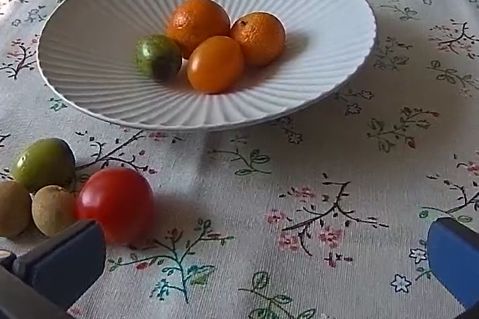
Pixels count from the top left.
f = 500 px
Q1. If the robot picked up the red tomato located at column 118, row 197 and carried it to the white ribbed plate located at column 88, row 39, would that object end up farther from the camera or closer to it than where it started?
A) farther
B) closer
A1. A

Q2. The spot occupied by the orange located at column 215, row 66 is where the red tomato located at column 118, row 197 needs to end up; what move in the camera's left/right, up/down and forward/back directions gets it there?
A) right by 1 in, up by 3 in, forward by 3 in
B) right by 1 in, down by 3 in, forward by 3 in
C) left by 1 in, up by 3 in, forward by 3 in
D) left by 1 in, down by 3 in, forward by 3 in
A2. A

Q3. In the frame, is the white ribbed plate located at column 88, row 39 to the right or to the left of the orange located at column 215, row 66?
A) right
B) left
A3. B

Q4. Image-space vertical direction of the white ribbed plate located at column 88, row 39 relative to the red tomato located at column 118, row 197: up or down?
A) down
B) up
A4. B

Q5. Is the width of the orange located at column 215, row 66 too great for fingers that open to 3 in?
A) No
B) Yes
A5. A

